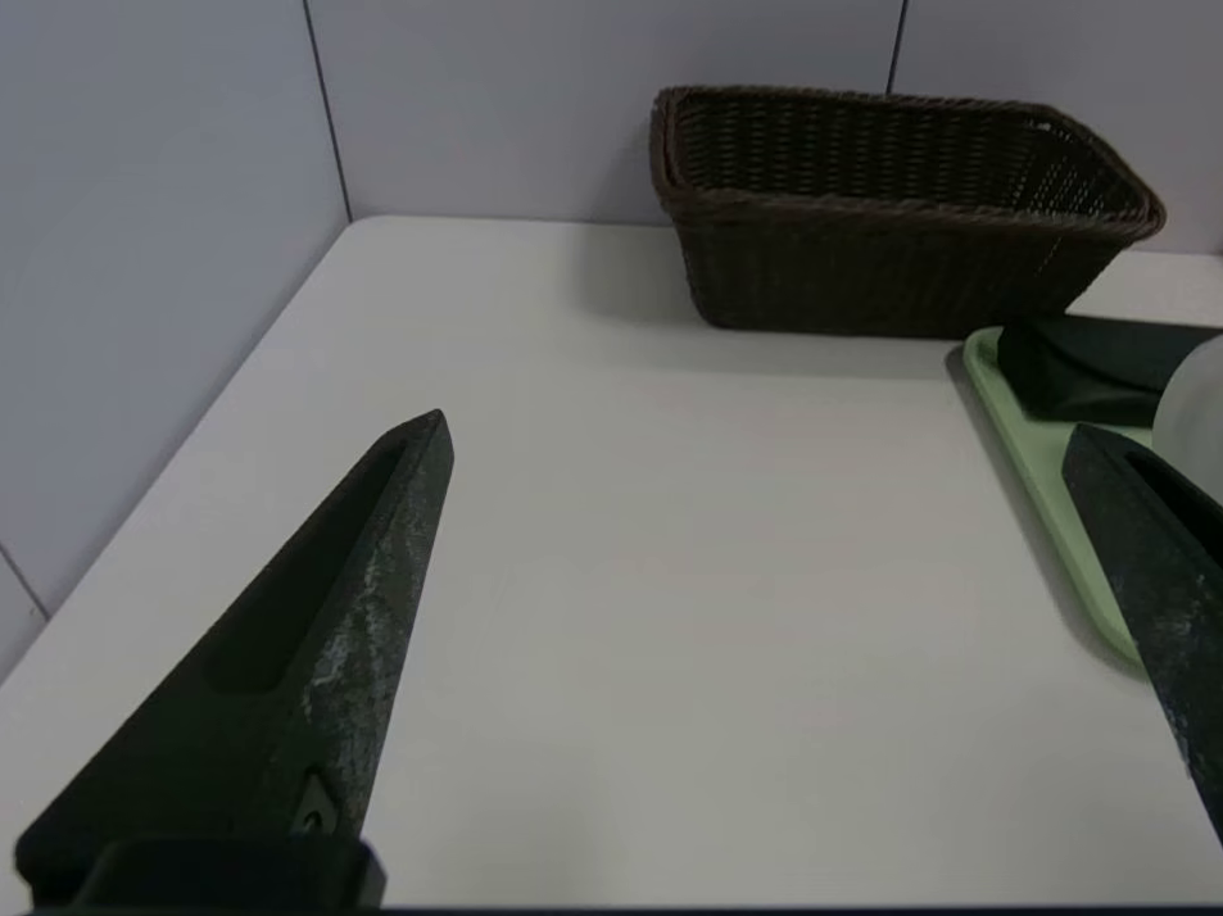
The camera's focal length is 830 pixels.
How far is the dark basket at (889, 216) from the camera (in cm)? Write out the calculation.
Real size ~ 27.1 cm
Edge pixels: (661, 201), (1156, 232)
Size in pixels = sqrt((1156 - 661)**2 + (232 - 201)**2) = 496 px
Distance = focal length * real size / size in pixels = 830 * 27.1 / 496 = 45.3 cm
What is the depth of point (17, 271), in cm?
30.8
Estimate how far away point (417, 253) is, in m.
0.60
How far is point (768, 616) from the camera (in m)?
0.35
